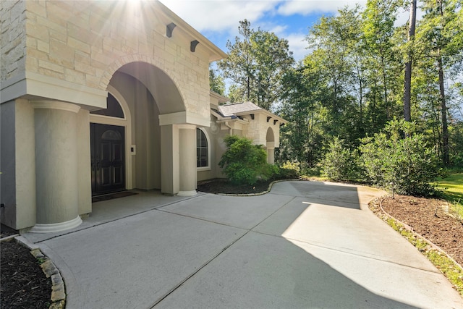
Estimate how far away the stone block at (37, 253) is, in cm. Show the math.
Opposite edges: (30, 251), (44, 256)
Actual size ≈ 22.9 cm
Apparent size = √((44 - 30)² + (256 - 251)²) = 15 px
Focal length ≈ 200 px
Distance from the camera = focal length · actual size / apparent size = 200 · 22.9 / 15 = 305.3 cm
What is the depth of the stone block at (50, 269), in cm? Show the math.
Opposite edges: (44, 261), (53, 274)
Actual size ≈ 20.0 cm
Apparent size = √((53 - 44)² + (274 - 261)²) = 16 px
Distance from the camera = focal length · actual size / apparent size = 200 · 20.0 / 16 = 250.0 cm
